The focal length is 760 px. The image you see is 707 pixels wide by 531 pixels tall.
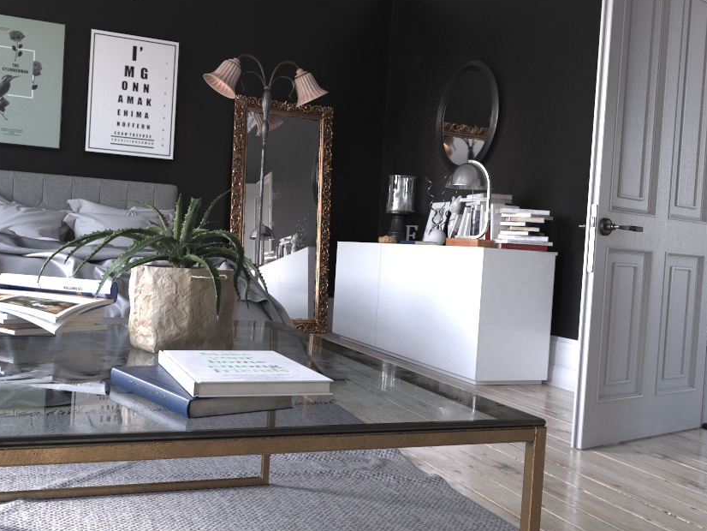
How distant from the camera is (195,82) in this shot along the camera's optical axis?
6.92 m

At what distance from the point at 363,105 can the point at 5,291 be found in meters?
6.08

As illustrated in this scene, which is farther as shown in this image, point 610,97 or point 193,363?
point 610,97

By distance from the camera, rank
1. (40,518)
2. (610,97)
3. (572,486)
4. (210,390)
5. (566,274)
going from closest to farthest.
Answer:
(210,390) → (40,518) → (572,486) → (610,97) → (566,274)

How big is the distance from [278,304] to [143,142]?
2867mm

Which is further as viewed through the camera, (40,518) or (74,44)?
(74,44)

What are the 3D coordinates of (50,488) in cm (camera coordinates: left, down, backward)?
(96, 70, -237)

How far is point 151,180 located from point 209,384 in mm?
5985

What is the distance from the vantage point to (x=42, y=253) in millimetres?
4137

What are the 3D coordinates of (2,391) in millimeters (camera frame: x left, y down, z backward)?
(555, 200, -1183)

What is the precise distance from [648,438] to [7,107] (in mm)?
5449

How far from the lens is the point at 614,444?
11.6ft

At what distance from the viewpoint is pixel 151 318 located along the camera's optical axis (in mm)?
1662

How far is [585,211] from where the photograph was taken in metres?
4.92

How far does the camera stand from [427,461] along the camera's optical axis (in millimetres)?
3031

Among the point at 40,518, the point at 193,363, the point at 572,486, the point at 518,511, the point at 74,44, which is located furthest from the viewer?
the point at 74,44

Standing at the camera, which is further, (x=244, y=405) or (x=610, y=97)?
(x=610, y=97)

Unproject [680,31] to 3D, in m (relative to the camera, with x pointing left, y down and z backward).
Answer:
(-1.56, -1.12, -3.68)

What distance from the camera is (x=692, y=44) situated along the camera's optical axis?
3.79 m

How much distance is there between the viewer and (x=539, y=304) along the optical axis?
498 cm

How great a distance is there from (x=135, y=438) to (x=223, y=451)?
12cm

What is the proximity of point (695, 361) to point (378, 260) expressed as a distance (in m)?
2.75

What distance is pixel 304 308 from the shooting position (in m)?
7.23
